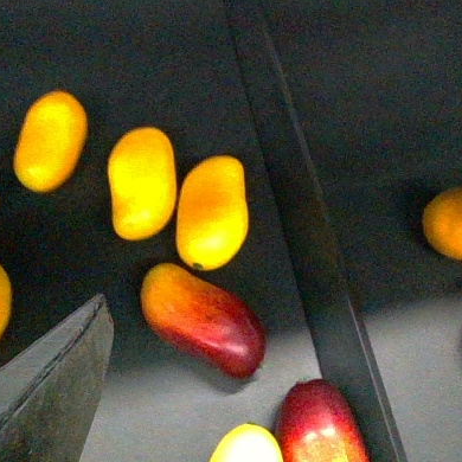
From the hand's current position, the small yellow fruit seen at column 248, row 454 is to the left.
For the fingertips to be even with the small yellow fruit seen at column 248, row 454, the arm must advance 4.7 inches.
